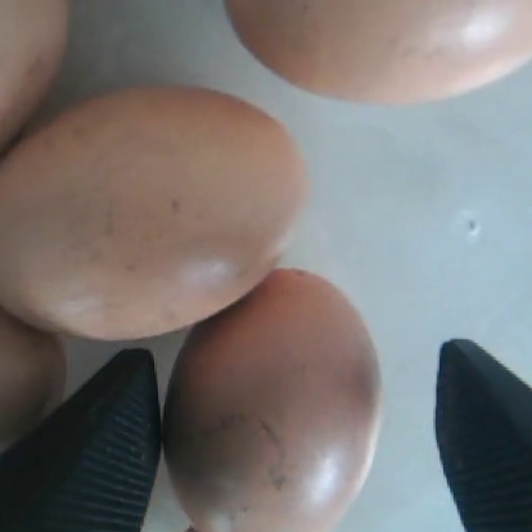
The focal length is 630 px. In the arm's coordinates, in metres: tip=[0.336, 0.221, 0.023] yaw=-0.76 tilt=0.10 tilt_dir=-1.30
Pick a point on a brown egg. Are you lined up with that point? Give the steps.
Brown egg: pixel (271, 406)
Going straight down, the gripper lands at: (296, 393)
Gap right in the image: about -0.005 m
Gap up in the image: about 0.009 m, ignoring height (the point only appears below the landing spot because of the viewpoint)
Image right, in the arm's axes = (cos(yaw), sin(yaw)) = (cos(-0.76), sin(-0.76)) = (0.725, -0.689)
Image up, in the arm's axes = (-sin(yaw), cos(yaw)) = (0.689, 0.725)
Move = gap right * image right + gap up * image up = -0.005 * (0.725, -0.689) + 0.009 * (0.689, 0.725) = (0.003, 0.010) m
New position = tip + move = (0.336, 0.221) + (0.003, 0.010) = (0.339, 0.231) m
Length of the move = sqrt(0.003^2 + 0.010^2) = 0.010 m
Lined up (within 0.02 m)? 0.010 < 0.02, so yes
